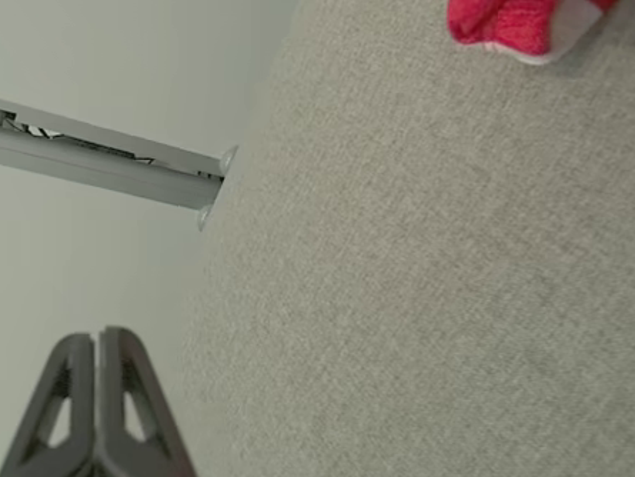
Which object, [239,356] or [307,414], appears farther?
[239,356]

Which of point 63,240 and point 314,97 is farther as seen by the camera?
point 63,240

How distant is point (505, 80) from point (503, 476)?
0.385 ft

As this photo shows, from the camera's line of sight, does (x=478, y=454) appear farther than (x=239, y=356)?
No

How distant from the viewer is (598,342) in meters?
0.187

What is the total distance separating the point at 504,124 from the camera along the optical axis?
9.34 inches

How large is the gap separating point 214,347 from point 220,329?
0.42 inches

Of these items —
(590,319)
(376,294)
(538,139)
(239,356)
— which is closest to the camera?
(590,319)

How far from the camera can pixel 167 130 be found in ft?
2.231

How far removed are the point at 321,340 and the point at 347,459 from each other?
53 mm

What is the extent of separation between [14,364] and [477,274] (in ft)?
2.114

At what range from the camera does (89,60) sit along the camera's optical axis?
0.624 metres

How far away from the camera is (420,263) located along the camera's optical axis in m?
0.250

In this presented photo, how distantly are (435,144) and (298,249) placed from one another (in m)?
0.089

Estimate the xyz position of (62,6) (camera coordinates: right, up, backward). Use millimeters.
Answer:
(-217, 205, -594)

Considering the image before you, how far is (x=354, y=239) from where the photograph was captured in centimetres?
29.0

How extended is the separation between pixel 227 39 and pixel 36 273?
29.9 cm

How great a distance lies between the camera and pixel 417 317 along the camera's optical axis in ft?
0.796

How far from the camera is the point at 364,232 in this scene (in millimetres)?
286

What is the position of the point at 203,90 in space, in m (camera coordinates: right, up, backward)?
(-0.108, 0.143, -0.691)

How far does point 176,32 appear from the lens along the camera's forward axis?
0.654m

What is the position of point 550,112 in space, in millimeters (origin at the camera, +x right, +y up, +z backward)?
(60, 34, -223)

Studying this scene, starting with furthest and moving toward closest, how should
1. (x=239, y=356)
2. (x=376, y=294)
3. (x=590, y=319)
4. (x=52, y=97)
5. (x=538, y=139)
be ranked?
(x=52, y=97) → (x=239, y=356) → (x=376, y=294) → (x=538, y=139) → (x=590, y=319)
